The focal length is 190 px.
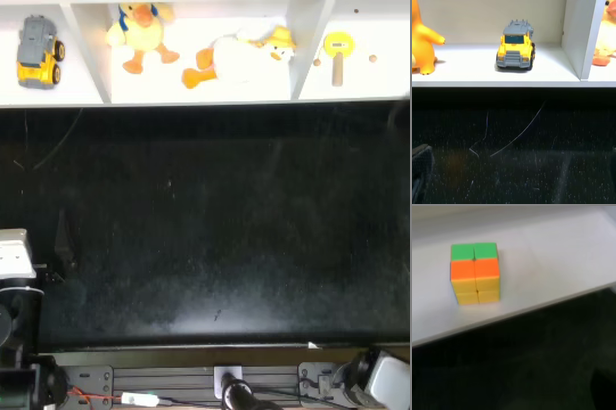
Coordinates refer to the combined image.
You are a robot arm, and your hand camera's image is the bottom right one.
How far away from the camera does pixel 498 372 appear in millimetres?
276

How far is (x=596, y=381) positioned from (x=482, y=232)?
0.26 metres

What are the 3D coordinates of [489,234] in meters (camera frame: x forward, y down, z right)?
(0.281, -0.112, -0.037)

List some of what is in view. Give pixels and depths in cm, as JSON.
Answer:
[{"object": "puzzle cube", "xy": [476, 273], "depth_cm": 18.6}]

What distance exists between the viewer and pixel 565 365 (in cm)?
29.0

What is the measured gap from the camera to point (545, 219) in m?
0.31

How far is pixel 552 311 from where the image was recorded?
33.1 centimetres

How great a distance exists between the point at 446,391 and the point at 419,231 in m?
0.24

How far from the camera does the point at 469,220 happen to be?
0.29 metres

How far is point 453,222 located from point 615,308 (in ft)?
1.03

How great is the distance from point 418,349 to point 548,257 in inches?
9.48

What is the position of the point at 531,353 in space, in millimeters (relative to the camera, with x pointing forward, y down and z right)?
(294, 72, 27)

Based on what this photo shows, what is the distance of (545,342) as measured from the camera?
305mm

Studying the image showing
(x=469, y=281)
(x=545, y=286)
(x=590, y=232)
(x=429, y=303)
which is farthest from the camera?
(x=590, y=232)

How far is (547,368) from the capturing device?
11.27 inches

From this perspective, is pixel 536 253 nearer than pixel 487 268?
No

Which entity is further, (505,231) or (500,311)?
(505,231)

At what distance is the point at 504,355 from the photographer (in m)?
0.29
